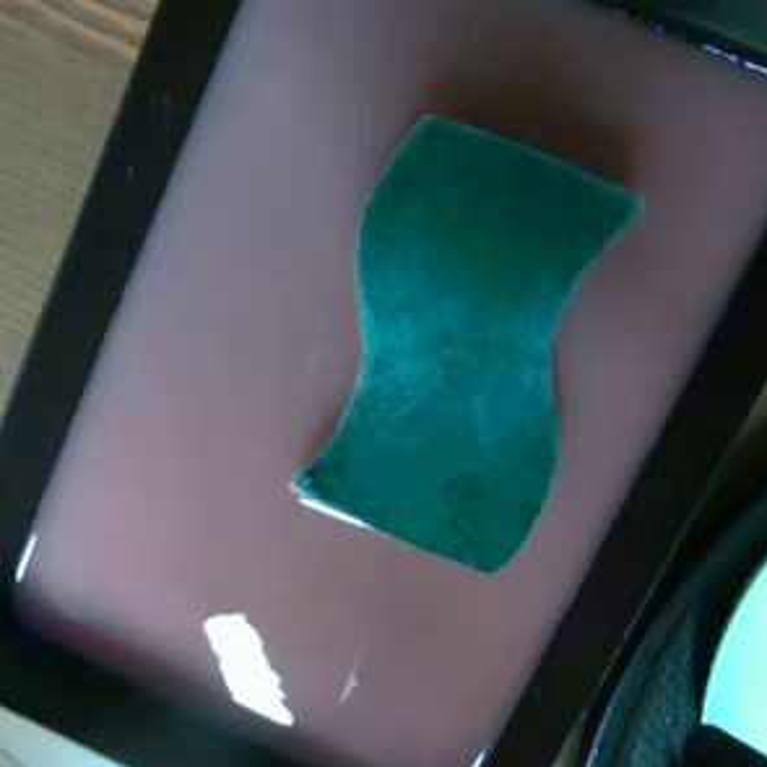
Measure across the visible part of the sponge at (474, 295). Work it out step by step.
True span ≈ 11.3 cm
Edge pixels: (397, 536), (523, 145)
Span in pixels = sqrt((523 - 397)^2 + (536 - 145)^2) = 411 px
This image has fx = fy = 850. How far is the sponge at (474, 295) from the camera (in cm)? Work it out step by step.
Distance = focal length * true span / span in pixels = 850 * 11.3 / 411 = 23.4 cm
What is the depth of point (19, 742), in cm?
30.7
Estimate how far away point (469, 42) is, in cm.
25.0
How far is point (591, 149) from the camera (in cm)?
25.1
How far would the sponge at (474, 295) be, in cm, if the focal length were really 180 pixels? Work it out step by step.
Distance = focal length * true span / span in pixels = 180 * 11.3 / 411 = 4.9 cm
